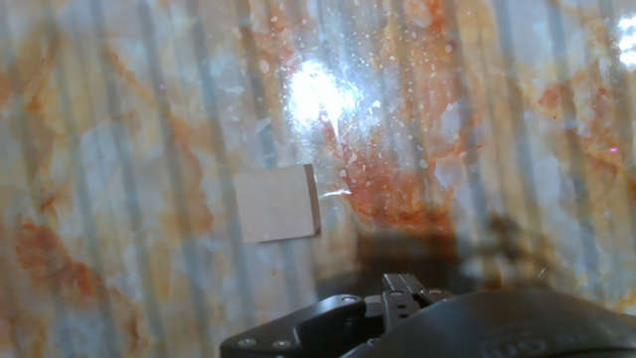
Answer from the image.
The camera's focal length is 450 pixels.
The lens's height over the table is 41 cm.
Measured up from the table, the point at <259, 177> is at 6 cm.
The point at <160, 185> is 0 cm above the table.
